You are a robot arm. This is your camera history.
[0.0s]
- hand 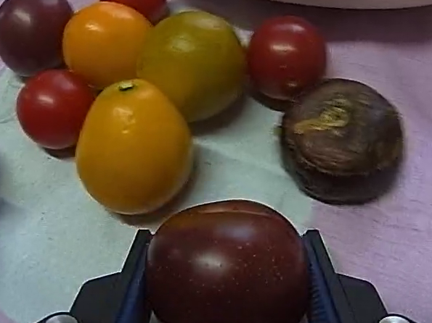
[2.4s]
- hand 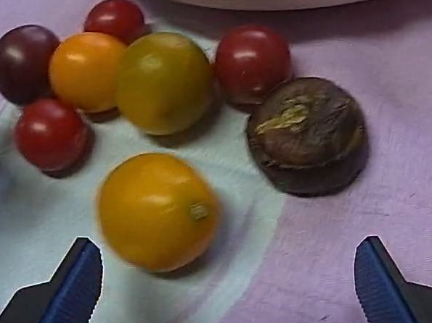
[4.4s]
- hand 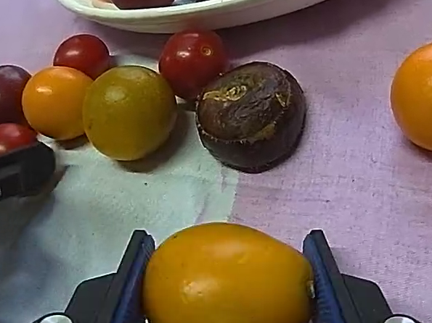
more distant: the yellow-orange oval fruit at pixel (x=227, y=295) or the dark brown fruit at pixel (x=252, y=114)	the dark brown fruit
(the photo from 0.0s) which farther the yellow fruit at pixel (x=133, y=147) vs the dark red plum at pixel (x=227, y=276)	the yellow fruit
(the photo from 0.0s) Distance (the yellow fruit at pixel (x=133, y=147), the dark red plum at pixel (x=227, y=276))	4.9 cm
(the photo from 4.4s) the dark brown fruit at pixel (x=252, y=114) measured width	4.2 cm
